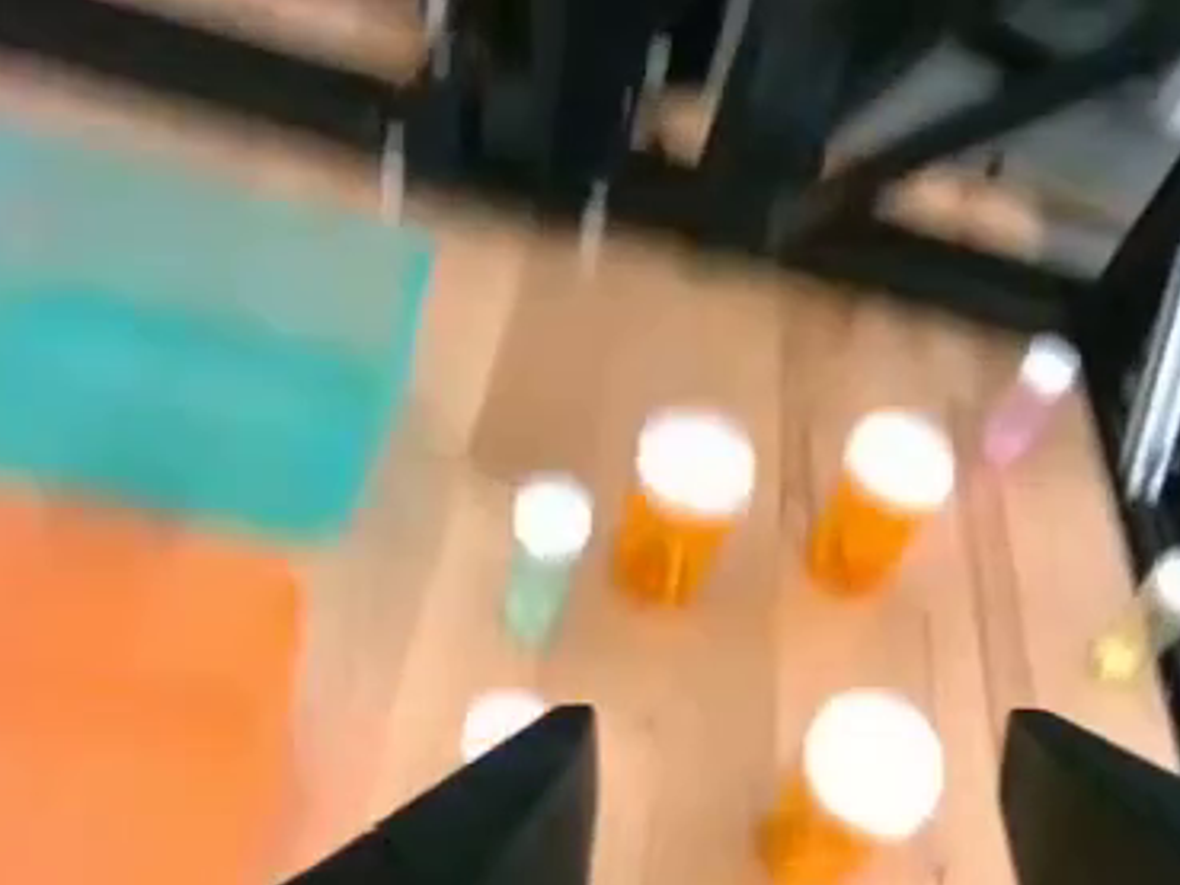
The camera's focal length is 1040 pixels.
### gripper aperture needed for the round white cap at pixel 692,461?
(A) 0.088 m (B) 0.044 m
B

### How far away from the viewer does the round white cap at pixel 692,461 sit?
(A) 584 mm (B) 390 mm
B

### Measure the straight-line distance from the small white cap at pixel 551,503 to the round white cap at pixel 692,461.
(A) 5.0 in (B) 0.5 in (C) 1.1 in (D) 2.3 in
D

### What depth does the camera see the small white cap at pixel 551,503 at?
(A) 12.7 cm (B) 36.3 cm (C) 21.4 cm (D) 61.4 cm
B

